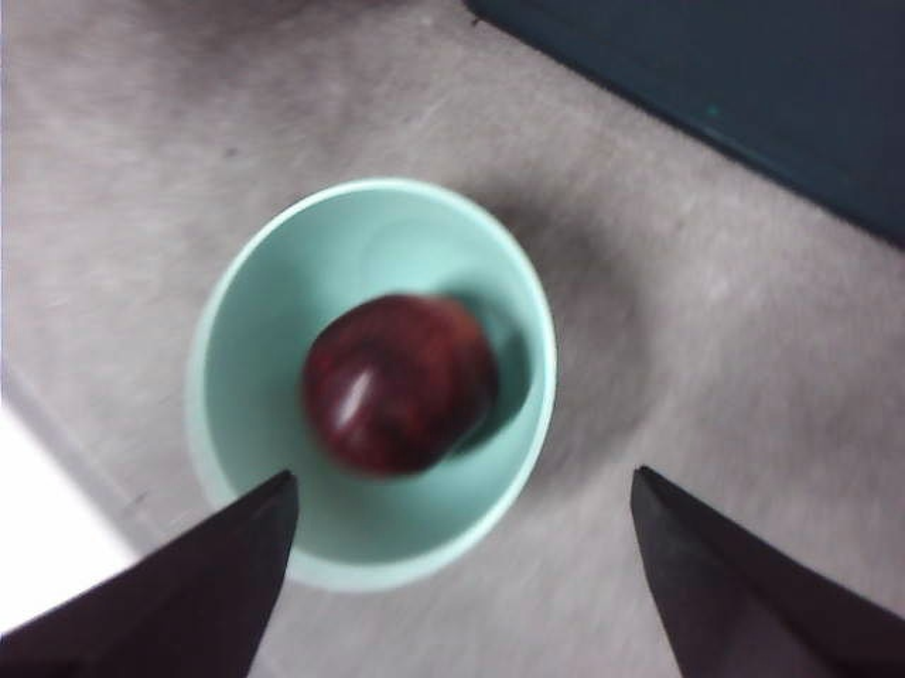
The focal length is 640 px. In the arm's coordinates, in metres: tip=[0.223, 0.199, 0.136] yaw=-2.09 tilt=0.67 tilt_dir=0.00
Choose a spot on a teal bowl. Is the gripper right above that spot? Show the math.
Teal bowl: pixel (359, 240)
Going straight down, the gripper lands at: (579, 481)
Offset right in the picture ~ -0.061 m
Offset up in the picture ~ 0.078 m
Picture right, in the arm's axes = (cos(yaw), sin(yaw)) = (cos(-2.09), sin(-2.09)) = (-0.496, -0.868)
Picture up, in the arm's axes = (-sin(yaw), cos(yaw)) = (0.868, -0.496)
Move = offset right * picture right + offset up * picture up = -0.061 * (-0.496, -0.868) + 0.078 * (0.868, -0.496) = (0.098, 0.014) m
Target = tip + move = (0.223, 0.199) + (0.098, 0.014) = (0.321, 0.213) m
Distance to move = sqrt(0.098**2 + 0.014**2) = 0.099 m
Lined up (within 0.02 m)? 0.099 >= 0.02, so no
